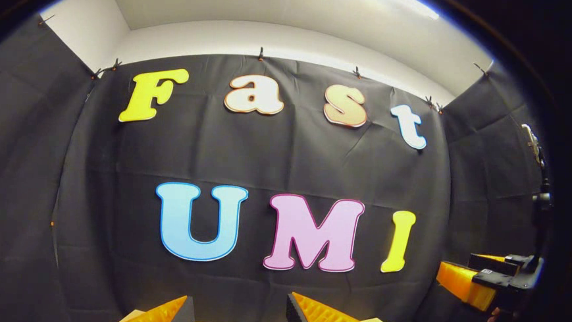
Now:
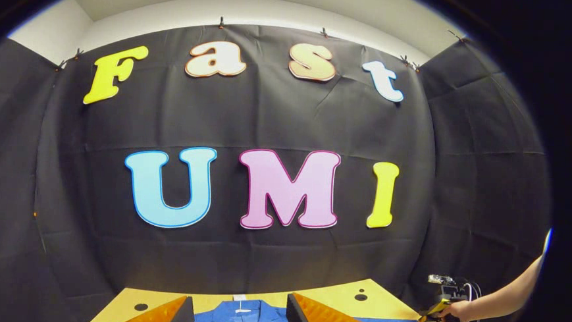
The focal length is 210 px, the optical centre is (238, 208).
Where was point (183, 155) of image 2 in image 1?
[215, 192]
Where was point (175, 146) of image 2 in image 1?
[208, 181]
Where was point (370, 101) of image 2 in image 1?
[395, 149]
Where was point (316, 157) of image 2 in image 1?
[342, 205]
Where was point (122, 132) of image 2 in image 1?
[155, 158]
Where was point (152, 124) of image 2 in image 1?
[187, 155]
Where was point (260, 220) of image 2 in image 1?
[282, 261]
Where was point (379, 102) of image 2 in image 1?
[404, 150]
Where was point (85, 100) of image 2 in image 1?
[121, 117]
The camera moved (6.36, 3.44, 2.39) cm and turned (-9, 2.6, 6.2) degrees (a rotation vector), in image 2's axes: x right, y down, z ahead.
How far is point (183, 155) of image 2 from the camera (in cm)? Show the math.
Match in image 1: (215, 192)
Lens distortion: too large to triangulate
Depth ~ 68.2 cm
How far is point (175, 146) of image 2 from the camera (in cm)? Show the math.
Match in image 1: (208, 181)
Lens distortion: too large to triangulate
Depth ~ 67.9 cm
